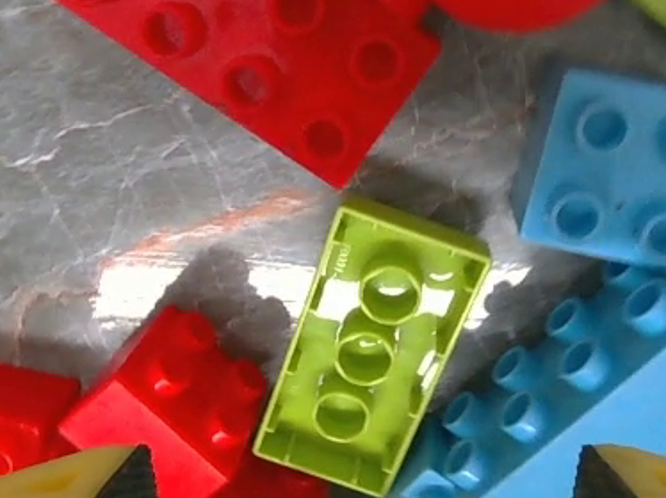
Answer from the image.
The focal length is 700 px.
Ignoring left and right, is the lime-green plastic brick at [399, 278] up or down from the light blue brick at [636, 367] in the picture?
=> up
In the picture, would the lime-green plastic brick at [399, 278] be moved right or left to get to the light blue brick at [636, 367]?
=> right
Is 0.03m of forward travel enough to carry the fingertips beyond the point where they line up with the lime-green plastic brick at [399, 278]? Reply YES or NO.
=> NO
